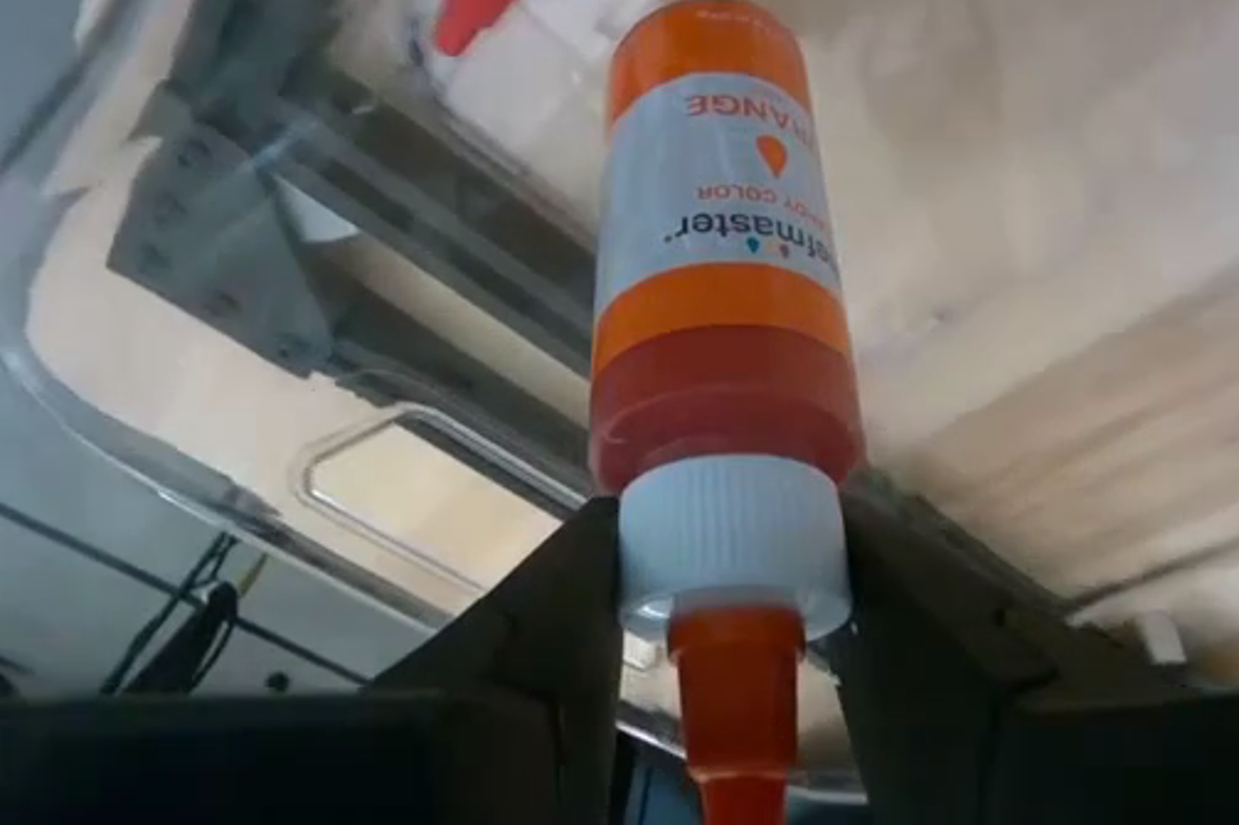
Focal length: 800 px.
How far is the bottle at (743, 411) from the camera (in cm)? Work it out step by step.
Real span ≈ 3.3 cm
Endpoints: (592, 411), (858, 411)
Apparent span = 858 - 592 = 266 px
Depth = focal length * real span / apparent span = 800 * 3.3 / 266 = 9.9 cm
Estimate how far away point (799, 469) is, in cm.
9.1
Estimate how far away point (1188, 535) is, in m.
0.240
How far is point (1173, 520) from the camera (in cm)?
23.6
